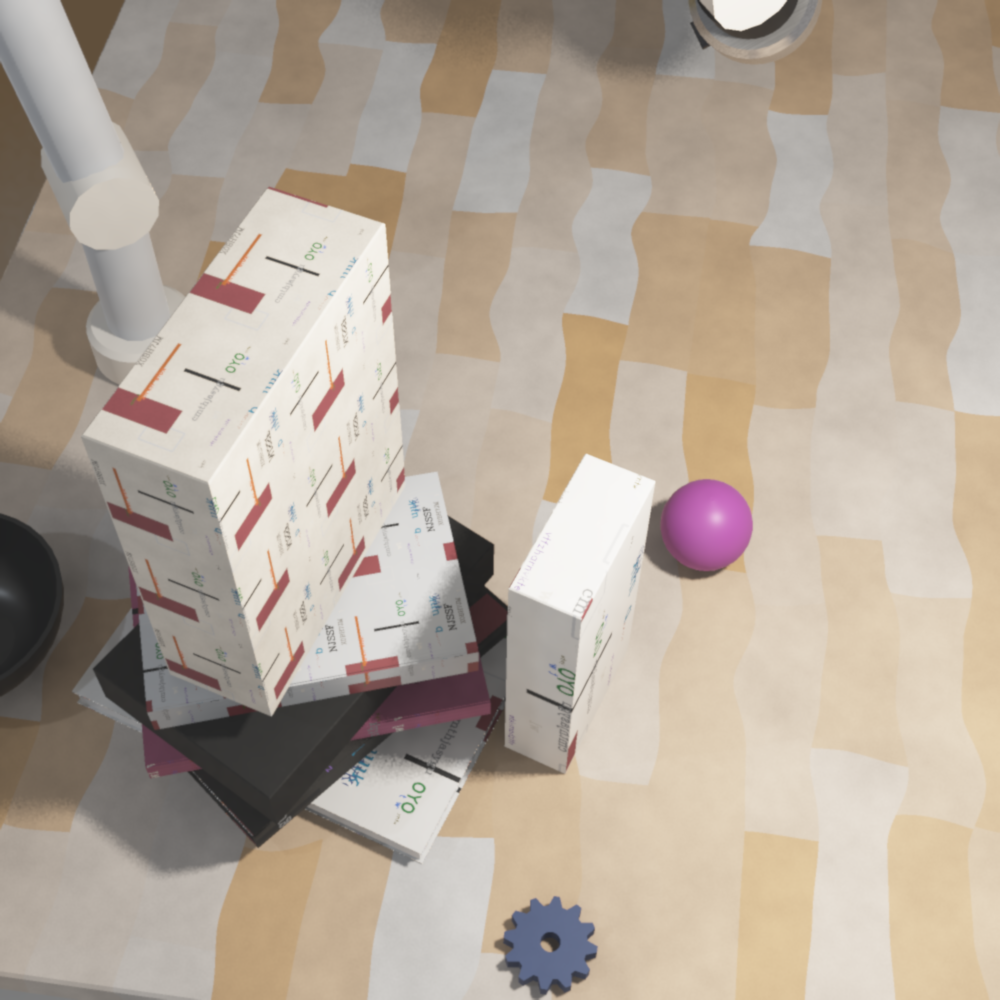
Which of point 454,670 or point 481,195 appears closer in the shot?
point 454,670

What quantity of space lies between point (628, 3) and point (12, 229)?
1.468 m

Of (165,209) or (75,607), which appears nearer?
(75,607)

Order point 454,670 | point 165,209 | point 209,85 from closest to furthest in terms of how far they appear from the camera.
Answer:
point 454,670, point 165,209, point 209,85

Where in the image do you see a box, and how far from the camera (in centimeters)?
(258, 446), 62.0 centimeters

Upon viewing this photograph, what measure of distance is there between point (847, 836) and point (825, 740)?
0.194 ft

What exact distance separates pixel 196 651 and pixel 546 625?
6.82 inches

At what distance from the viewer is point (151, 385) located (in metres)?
0.614

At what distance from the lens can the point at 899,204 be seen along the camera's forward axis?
3.657 ft

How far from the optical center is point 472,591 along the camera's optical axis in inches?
33.62

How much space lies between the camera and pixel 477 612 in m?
0.874

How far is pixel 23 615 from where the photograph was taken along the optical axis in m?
0.901

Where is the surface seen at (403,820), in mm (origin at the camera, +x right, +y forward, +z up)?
(-53, 818, -177)

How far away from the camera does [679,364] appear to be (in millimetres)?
1024

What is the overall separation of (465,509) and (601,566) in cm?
24.6

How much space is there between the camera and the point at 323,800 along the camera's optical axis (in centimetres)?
82.4

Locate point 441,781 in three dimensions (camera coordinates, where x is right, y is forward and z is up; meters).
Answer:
(-0.033, 0.831, -0.158)

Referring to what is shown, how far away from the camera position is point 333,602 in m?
0.788
